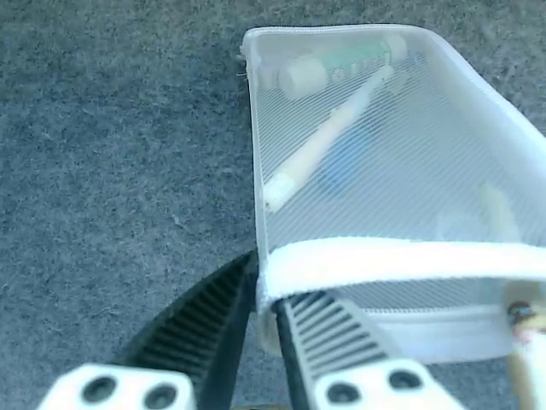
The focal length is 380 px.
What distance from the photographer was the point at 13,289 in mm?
280

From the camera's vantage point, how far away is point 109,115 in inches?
10.88

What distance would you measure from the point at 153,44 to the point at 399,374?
0.888ft

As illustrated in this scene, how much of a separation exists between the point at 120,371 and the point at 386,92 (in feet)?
0.74

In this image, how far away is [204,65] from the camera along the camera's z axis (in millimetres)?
273

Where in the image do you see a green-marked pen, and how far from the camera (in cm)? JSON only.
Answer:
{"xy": [359, 61], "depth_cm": 25.4}

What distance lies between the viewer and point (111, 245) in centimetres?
27.6

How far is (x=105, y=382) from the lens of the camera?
74mm

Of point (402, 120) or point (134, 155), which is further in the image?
point (134, 155)

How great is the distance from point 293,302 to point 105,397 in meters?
0.05

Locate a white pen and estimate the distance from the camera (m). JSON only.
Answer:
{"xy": [320, 145], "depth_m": 0.234}

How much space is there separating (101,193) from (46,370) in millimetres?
134

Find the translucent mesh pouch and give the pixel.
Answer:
(402,170)

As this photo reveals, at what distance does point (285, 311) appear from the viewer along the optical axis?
0.332ft

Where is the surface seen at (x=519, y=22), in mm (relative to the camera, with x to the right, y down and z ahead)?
(169, -124, 263)

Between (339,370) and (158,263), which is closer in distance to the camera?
(339,370)

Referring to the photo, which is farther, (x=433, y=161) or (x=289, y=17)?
(x=289, y=17)

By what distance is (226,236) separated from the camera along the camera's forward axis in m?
0.27

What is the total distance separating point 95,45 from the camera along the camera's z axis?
27.7 centimetres

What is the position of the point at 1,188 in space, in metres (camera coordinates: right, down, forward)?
(-0.197, -0.011, 0.280)
